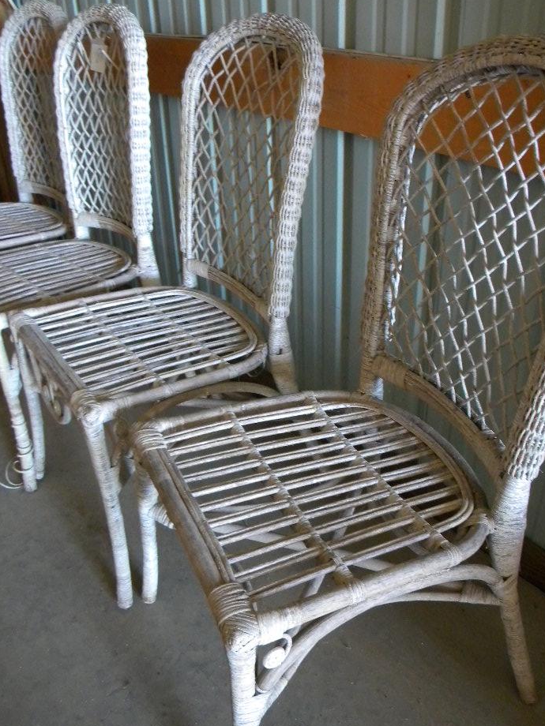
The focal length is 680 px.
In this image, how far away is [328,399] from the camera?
1191 millimetres

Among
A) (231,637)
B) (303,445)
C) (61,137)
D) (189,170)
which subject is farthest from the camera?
(61,137)

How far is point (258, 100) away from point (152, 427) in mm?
722

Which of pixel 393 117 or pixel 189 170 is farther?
pixel 189 170

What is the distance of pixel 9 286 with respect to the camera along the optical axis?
5.31ft

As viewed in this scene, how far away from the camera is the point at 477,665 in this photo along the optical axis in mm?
1270

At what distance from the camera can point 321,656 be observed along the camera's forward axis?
1300 mm

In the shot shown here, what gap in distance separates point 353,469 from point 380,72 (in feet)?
2.44

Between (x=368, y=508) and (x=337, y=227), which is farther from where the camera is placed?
(x=337, y=227)

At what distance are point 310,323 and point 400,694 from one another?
903 mm

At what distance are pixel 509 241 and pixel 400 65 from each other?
14.6 inches

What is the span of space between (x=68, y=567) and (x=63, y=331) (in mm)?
545

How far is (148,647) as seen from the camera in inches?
52.5

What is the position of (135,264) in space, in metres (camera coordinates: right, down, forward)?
(-0.35, -0.25, 1.74)

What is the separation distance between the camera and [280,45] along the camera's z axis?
51.4 inches

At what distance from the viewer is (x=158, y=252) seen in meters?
2.32

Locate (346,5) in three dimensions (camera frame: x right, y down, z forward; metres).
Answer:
(0.15, -0.70, 1.34)

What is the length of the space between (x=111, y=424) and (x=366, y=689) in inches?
27.7

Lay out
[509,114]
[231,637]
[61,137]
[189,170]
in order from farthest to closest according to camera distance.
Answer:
[61,137]
[189,170]
[509,114]
[231,637]

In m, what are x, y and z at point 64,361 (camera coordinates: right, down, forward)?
(-0.40, 0.00, 1.28)

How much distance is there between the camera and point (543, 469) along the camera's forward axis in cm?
129

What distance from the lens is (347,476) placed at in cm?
106
